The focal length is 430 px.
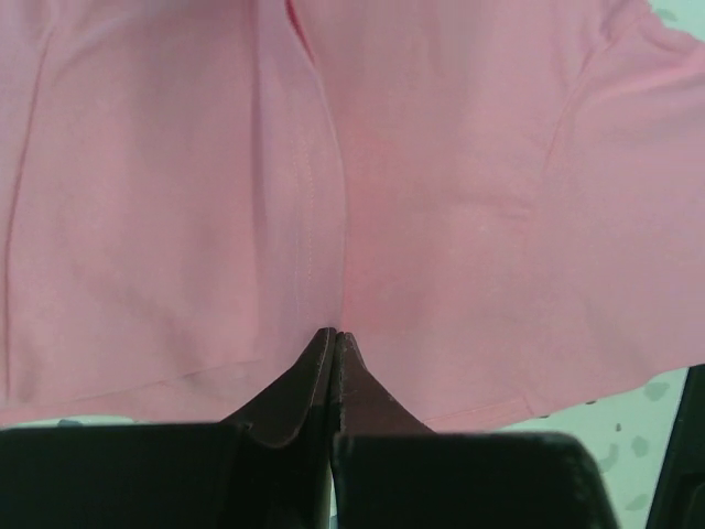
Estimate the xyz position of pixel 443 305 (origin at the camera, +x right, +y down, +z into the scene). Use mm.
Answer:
(43, 20, 222)

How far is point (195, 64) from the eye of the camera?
0.625ft

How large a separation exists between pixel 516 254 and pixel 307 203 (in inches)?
4.36

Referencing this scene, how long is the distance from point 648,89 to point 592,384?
0.161m

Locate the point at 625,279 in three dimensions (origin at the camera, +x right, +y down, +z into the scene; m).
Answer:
(0.146, 0.006, 0.234)

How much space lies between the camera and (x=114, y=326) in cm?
20.1

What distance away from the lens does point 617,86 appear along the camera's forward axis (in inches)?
8.61

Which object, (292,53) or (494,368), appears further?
(494,368)

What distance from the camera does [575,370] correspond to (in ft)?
0.782

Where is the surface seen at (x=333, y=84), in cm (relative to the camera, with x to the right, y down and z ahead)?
(-1.2, -8.6, 20.0)

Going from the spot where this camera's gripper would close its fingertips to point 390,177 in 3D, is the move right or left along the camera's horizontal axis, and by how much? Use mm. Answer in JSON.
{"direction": "right", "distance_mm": 23}

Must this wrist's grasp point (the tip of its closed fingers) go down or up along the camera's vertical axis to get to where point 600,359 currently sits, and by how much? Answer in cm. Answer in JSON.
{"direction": "down", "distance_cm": 2.7}

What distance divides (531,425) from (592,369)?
0.046 metres

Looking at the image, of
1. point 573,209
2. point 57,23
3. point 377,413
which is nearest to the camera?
point 377,413

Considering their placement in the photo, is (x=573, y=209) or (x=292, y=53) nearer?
(x=292, y=53)

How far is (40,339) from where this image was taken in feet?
0.645

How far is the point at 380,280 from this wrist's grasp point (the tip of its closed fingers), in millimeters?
73

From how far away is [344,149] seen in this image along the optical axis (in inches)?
8.06

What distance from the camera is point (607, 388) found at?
0.796ft

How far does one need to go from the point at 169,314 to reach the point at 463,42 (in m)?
0.192

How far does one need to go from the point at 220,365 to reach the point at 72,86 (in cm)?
14.1

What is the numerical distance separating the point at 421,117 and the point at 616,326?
0.519ft

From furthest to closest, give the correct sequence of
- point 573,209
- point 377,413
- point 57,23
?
1. point 573,209
2. point 57,23
3. point 377,413

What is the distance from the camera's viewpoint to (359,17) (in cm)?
19.7

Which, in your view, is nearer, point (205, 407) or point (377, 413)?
point (377, 413)

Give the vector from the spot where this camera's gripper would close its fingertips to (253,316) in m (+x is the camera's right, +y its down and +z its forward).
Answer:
(-0.043, -0.001, 0.061)

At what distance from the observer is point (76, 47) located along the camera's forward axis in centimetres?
18.3
